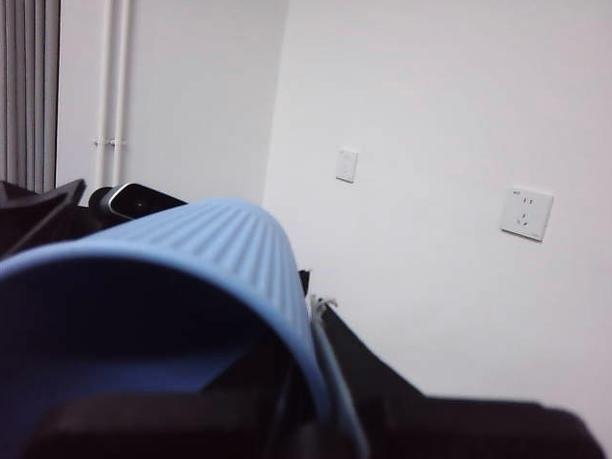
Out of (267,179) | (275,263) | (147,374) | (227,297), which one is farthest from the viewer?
(267,179)

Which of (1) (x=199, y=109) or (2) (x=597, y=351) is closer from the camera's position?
(2) (x=597, y=351)

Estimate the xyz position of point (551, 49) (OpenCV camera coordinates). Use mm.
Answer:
(428, -313, 753)

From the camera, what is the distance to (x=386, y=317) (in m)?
1.120

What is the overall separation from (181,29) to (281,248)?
4.124ft

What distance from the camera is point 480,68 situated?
852 millimetres

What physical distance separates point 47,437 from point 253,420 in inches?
0.98

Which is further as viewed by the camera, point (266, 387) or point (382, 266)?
point (382, 266)

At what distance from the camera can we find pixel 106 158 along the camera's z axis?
1325mm

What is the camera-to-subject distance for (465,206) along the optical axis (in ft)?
2.996

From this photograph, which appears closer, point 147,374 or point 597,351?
point 147,374

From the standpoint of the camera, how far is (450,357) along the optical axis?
38.69 inches

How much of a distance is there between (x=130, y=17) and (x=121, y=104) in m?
0.241

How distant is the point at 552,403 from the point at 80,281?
0.905 metres

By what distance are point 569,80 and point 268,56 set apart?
78.2 centimetres

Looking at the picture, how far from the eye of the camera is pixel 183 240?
0.323 ft

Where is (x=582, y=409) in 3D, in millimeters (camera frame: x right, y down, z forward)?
(487, 317, 761)

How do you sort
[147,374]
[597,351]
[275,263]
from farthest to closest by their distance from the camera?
[597,351] > [147,374] > [275,263]

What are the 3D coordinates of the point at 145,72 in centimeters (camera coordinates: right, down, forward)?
(-46.3, -45.2, 126.7)

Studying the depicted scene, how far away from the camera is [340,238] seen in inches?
47.64

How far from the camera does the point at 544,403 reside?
81.5 centimetres

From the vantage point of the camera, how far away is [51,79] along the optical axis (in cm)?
137.8

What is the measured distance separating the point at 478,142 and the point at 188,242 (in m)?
0.879
